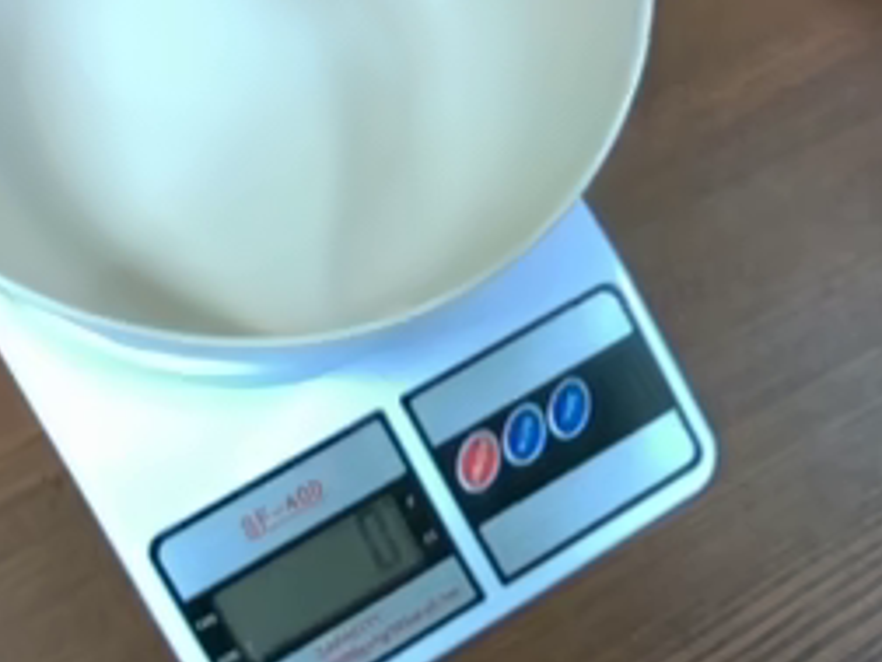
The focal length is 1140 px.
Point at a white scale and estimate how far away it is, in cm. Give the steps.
Position in the image: (348, 506)
Edge pixels: (103, 523), (603, 234)
Size in pixels = sqrt((603 - 103)^2 + (523 - 234)^2) = 578 px
Real size: about 14.9 cm
Distance = focal length * real size / size in pixels = 1140 * 14.9 / 578 = 29.4 cm
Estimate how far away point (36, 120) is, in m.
0.259
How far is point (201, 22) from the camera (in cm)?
27.1
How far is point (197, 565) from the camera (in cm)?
27.3
